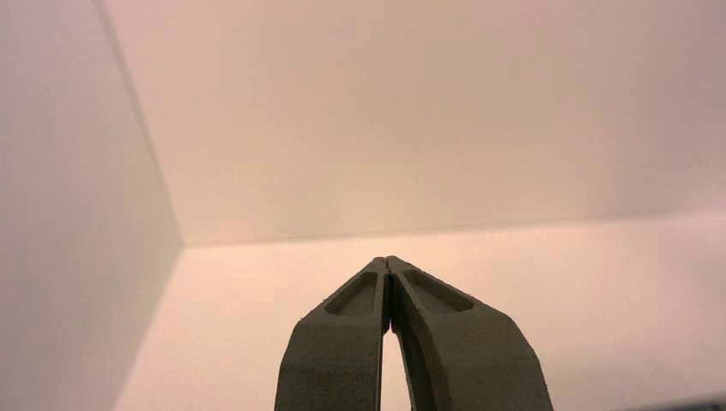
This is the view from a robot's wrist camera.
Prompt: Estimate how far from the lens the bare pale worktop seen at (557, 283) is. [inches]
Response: around 19.1 in

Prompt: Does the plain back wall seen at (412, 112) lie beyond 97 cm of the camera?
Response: no

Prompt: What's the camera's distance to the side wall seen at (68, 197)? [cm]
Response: around 34.1 cm

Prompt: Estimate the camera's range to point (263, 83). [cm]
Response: around 42.7 cm

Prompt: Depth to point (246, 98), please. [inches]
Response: around 17.1 in

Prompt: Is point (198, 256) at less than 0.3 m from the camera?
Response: no

